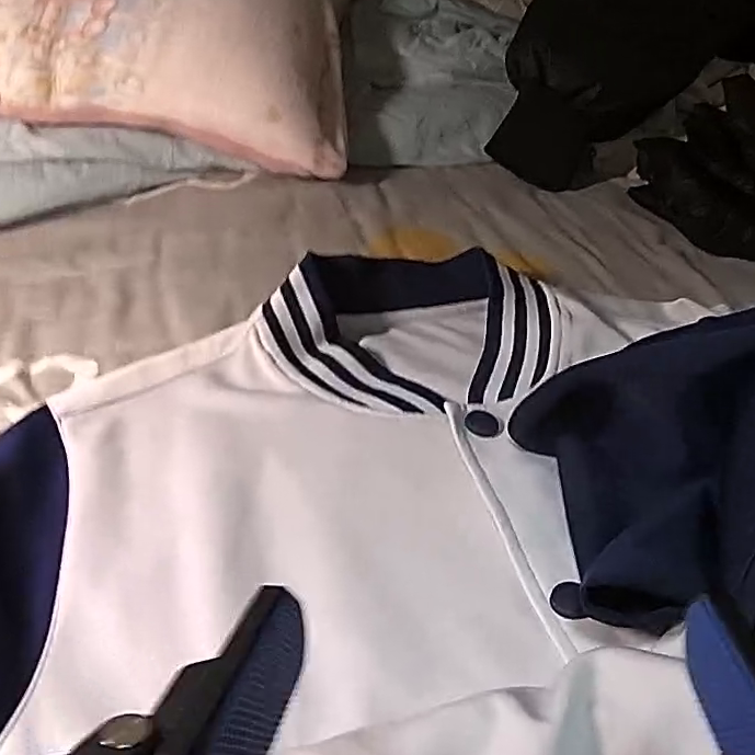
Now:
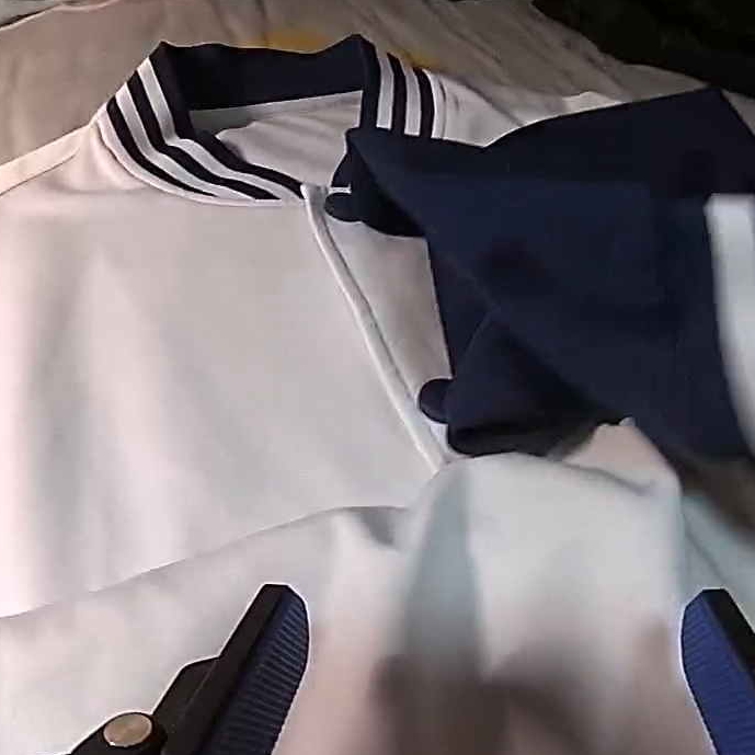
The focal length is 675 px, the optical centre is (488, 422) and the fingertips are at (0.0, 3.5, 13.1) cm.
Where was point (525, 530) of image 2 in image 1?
[640, 705]
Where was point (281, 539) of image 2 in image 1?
[451, 714]
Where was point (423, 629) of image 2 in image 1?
out of view
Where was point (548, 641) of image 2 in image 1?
out of view
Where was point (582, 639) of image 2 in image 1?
out of view
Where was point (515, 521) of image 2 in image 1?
[632, 698]
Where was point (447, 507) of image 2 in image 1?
[579, 689]
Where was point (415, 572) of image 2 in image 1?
[556, 739]
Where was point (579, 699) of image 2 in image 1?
out of view
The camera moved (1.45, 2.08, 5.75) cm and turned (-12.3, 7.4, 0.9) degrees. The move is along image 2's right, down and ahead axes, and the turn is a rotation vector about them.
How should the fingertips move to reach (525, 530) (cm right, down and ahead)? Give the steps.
In image 1: (640, 705)
Lens distortion: too large to triangulate
Estimated depth: about 17.6 cm
Right of the camera = (x - centre x) * depth / focal length = (525 - 488) * 17.6 / 675 = 1.0 cm
Down from the camera = (y - centre y) * depth / focal length = (530 - 422) * 17.6 / 675 = 2.8 cm
From the fingertips = (right, down, depth) - fingertips = (1.0, 2.8, 17.6) - (0.0, 3.5, 13.1) = (1.0, -0.7, 4.5) cm
Between the fingers? no
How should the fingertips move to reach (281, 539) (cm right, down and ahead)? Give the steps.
In image 1: (451, 714)
Lens distortion: too large to triangulate
Estimated depth: about 17.2 cm
Right of the camera: about -5.5 cm
Down from the camera: about 3.1 cm
From the fingertips = (right, down, depth) - fingertips = (-5.5, 3.1, 17.2) - (0.0, 3.5, 13.1) = (-5.5, -0.4, 4.1) cm
Between the fingers? no
